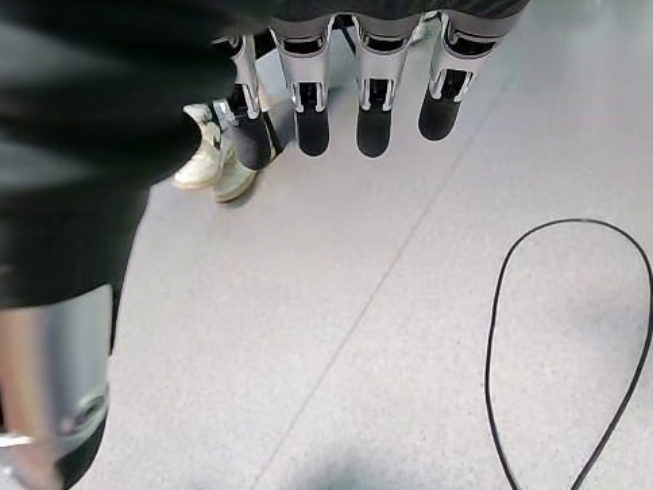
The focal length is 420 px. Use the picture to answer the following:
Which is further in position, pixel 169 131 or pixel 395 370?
pixel 395 370

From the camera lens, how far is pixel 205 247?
977mm

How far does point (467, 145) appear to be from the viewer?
3.007 feet

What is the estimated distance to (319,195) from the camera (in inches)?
38.33

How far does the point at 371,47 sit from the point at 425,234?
0.648m

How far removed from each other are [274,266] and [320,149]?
67.1 centimetres

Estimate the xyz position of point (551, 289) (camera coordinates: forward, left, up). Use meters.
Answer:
(0.607, -0.328, -0.065)

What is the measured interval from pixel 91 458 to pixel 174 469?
61.5 cm

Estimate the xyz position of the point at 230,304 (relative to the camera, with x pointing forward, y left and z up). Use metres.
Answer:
(0.816, 0.185, -0.113)

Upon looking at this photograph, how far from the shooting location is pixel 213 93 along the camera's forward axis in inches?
2.39

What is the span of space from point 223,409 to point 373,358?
244 mm

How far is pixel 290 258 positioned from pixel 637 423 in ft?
1.972

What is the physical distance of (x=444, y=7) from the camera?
0.281 feet

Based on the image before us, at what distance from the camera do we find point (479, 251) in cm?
70.0

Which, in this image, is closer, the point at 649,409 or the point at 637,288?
the point at 649,409

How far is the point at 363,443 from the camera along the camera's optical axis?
543 millimetres

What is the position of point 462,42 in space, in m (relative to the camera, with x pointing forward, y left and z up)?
(0.116, -0.037, 0.056)

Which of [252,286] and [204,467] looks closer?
[204,467]

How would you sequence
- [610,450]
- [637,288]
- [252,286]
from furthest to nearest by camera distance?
[252,286] > [637,288] > [610,450]

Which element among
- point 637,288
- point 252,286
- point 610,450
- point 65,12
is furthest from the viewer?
point 252,286

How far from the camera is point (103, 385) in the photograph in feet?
0.244

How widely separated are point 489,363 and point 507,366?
0.078 feet

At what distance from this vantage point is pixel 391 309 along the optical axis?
0.679m
